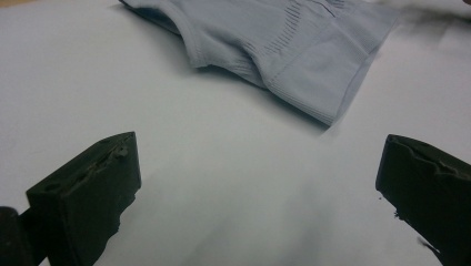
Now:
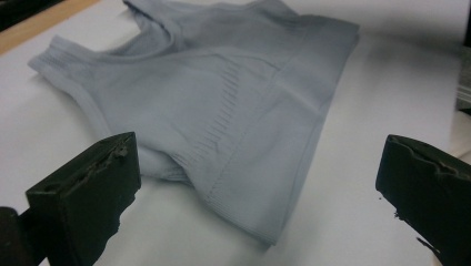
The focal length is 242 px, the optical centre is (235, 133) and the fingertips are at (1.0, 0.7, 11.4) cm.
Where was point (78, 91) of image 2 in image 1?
[160, 2]
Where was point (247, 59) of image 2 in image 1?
[308, 1]
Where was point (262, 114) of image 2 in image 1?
[319, 42]
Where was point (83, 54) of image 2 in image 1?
out of view
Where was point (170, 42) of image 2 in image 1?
out of view
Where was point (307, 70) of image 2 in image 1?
[358, 22]
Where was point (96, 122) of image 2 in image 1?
[177, 19]
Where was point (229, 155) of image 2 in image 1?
[291, 58]
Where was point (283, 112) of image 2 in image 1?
[336, 46]
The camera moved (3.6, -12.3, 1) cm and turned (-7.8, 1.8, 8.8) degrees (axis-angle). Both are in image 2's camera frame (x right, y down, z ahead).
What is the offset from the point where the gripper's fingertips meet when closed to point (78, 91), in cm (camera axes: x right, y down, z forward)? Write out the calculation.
Same point in image 1: (160, 2)
Lens distortion: small
Corrected for the turn = (160, 2) rotated by (7.8, -1.8, -8.8) degrees = (121, -31)
Shift in y = -31 - 91 = -122 px
Pixels from centre = -31 - 133 = -164 px
Depth = (focal length * move down - pixels from centre * move ahead) / shift = (242 * (-12.3) - (-164) * 1) / (-122) = (-2976.6 - (-164)) / (-122) = -2812.6 / (-122) = 23.1 cm
Right of the camera ≈ -15.2 cm
Down from the camera ≈ -4.0 cm
Offset = (right, down, depth) - fingertips = (-15.2, -4.0, 23.1) - (1.0, 0.7, 11.4) = (-16.2, -4.7, 11.7) cm
Between the fingers? no
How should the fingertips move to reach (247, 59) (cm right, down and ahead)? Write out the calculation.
Same point in image 1: (308, 1)
Lens distortion: small
Corrected for the turn = (308, 1) rotated by (7.8, -1.8, -8.8) degrees = (281, -54)
Shift in y = -54 - 59 = -113 px
Pixels from centre = -54 - 133 = -187 px
Depth = (focal length * move down - pixels from centre * move ahead) / shift = (242 * (-12.3) - (-187) * 1) / (-113) = (-2976.6 - (-187)) / (-113) = -2789.6 / (-113) = 24.7 cm
Right of the camera = (x - centre x) * depth / focal length = (247 - 235) * 24.7 / 242 = 1.2 cm
Down from the camera = (y - centre y) * depth / focal length = (59 - 133) * 24.7 / 242 = -7.6 cm
Offset = (right, down, depth) - fingertips = (1.2, -7.6, 24.7) - (1.0, 0.7, 11.4) = (0.2, -8.3, 13.3) cm
Between the fingers? no
